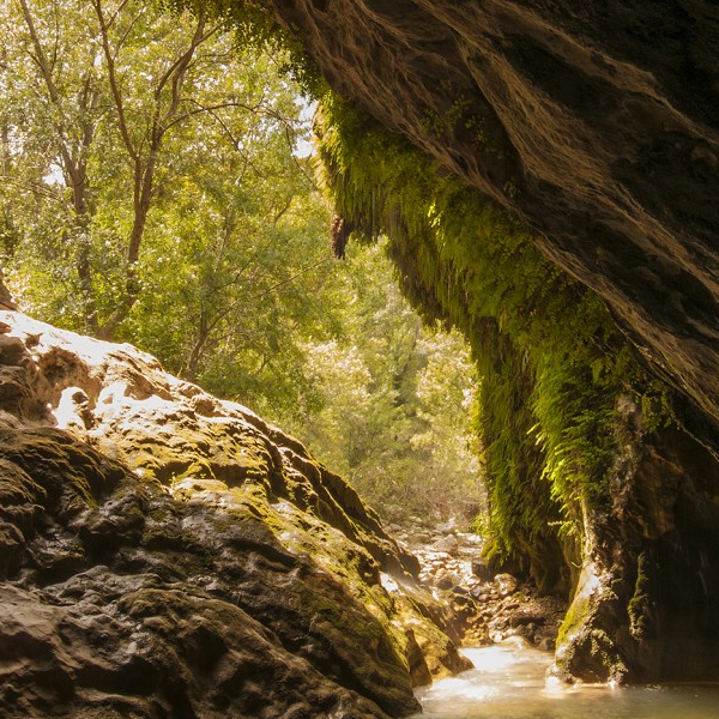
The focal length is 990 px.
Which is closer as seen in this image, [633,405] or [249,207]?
[633,405]

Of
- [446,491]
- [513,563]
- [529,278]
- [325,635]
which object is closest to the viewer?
[325,635]

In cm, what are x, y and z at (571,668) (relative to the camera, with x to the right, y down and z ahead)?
(213, 310, 1030)

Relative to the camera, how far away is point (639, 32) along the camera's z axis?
5.19 m

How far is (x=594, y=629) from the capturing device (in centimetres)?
1043

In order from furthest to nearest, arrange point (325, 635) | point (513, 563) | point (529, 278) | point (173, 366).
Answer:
point (173, 366) → point (513, 563) → point (529, 278) → point (325, 635)

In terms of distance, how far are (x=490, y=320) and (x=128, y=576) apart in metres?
9.06

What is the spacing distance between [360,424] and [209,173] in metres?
13.6

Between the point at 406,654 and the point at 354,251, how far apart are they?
12.8 meters

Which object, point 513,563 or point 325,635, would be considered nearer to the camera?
point 325,635

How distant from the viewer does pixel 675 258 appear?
6432 mm

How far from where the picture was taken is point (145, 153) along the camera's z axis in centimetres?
1996

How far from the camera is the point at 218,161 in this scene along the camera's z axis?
20717mm

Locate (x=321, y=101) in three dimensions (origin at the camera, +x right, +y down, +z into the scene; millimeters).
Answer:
(-402, -2755, 10407)

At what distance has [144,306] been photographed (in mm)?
18385

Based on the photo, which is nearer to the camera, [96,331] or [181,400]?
[181,400]

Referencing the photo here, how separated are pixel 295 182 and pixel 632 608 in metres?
13.8

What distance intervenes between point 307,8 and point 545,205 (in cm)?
247

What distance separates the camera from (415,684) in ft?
31.3

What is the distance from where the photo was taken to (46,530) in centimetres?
709

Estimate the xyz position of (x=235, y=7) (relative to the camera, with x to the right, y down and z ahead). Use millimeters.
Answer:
(-1103, -3129, 8608)

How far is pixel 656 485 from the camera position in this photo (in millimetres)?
10532

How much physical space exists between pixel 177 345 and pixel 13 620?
13.2m
